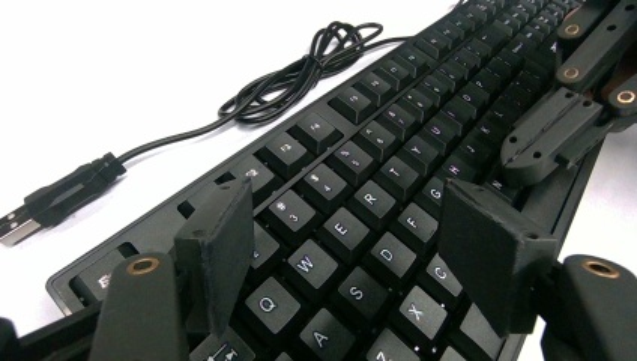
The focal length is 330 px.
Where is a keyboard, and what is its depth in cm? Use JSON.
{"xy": [352, 297], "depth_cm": 10.9}
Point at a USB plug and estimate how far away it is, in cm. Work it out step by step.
Location: (62, 197)
Edge pixels: (51, 184), (68, 214)
Apparent span = √((68 − 51)² + (214 − 184)²) = 34 px
True span ≈ 1.3 cm
Depth = focal length × true span ÷ apparent span = 330 × 1.3 ÷ 34 = 12.6 cm
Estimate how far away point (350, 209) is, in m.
0.131
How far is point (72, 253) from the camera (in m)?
0.120
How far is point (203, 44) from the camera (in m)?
0.203
